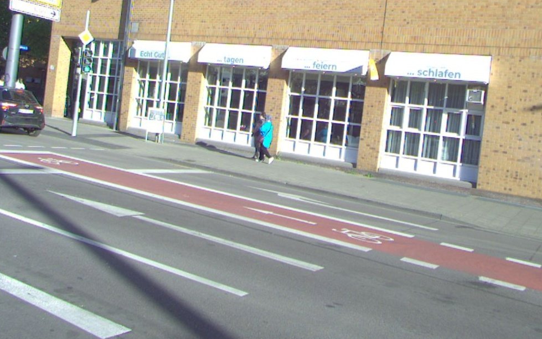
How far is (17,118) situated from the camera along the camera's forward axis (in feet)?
56.6

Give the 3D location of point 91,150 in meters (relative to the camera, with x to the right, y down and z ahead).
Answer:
(-5.50, -0.58, 16.84)

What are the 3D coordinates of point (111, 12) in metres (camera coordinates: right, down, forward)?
(-7.23, -6.85, 24.47)

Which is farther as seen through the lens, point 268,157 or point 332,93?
point 332,93

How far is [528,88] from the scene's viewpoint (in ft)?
50.2

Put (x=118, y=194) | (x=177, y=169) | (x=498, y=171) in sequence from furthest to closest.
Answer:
(x=498, y=171) > (x=177, y=169) > (x=118, y=194)

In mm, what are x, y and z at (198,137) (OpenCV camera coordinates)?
(-2890, -1234, 21875)

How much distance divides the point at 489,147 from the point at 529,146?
1.08 metres

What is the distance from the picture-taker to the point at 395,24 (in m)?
17.3

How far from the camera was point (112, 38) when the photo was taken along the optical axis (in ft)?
80.4

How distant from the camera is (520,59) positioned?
1536 cm

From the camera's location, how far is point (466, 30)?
16129mm

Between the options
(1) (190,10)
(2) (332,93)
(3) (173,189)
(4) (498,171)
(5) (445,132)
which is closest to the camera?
(3) (173,189)

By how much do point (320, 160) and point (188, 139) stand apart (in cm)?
591

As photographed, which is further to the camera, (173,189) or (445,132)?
(445,132)

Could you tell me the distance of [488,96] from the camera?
15.9 meters

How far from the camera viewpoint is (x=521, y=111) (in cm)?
1540

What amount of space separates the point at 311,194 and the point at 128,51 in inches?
544

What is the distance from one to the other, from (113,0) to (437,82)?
1528cm

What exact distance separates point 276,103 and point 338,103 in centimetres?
240

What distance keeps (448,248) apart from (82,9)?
22231mm

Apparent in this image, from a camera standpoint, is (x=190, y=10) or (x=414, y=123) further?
(x=190, y=10)

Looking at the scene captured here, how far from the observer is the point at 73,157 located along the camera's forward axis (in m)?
14.0
